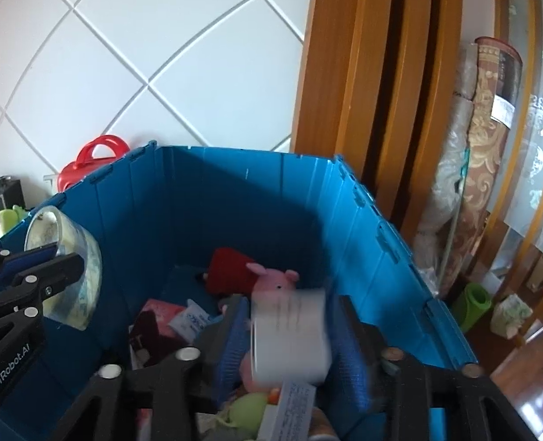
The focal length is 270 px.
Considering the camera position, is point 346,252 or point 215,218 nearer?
point 346,252

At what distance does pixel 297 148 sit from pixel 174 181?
1.094 ft

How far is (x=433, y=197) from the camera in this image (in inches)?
31.39

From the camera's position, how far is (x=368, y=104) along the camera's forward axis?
634mm

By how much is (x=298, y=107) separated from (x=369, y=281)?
1.813ft

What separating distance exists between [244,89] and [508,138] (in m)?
0.980

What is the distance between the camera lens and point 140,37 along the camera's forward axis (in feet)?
1.868

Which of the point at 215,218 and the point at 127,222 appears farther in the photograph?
the point at 215,218

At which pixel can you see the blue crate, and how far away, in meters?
[252, 204], 0.565 meters

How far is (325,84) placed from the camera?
2.074 ft

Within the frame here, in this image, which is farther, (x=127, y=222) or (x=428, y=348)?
(x=127, y=222)

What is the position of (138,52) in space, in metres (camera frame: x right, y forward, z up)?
(-0.382, 0.591, 0.472)

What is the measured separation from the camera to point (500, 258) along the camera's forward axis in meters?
0.963

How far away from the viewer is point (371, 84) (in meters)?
0.608

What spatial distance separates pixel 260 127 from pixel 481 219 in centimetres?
88.6

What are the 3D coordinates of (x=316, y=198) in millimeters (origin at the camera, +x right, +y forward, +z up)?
(93, 554, 45)

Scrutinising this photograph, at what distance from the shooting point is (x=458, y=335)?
0.125m

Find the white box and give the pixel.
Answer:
(290, 337)

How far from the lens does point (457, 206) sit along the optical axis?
79.4 centimetres
